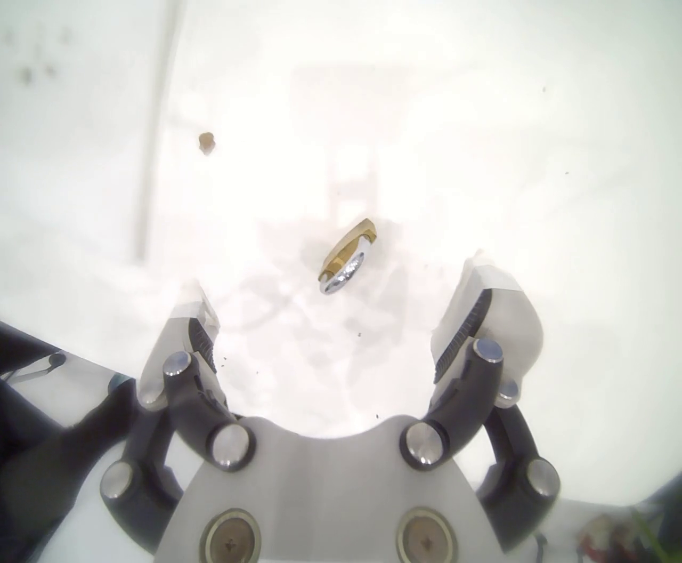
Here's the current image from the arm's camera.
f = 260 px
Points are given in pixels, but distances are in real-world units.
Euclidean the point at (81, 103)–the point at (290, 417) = 0.308 m
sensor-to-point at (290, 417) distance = 0.253 m
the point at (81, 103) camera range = 0.159 m
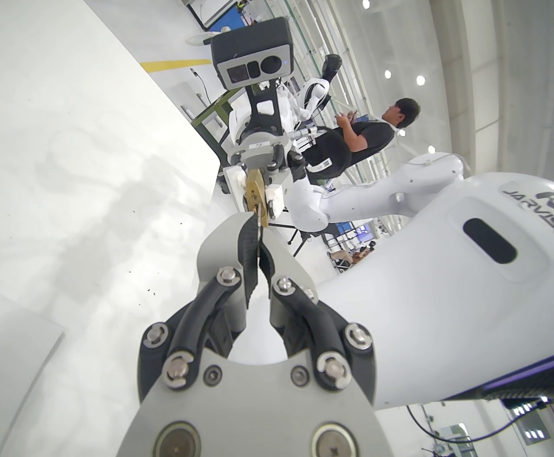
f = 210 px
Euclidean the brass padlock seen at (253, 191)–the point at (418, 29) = 5.597 m
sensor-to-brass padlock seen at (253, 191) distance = 0.148 m
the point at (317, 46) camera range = 4.606 m
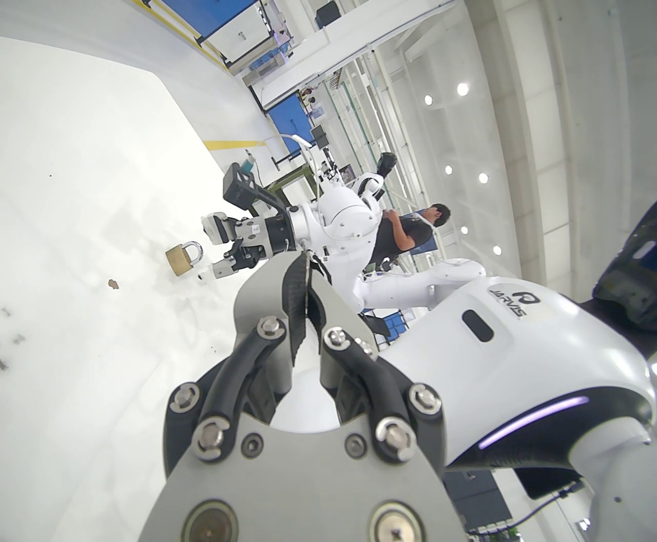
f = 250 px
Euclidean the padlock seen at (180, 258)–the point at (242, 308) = 0.357 m
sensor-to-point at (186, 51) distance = 2.804 m
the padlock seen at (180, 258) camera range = 0.401 m
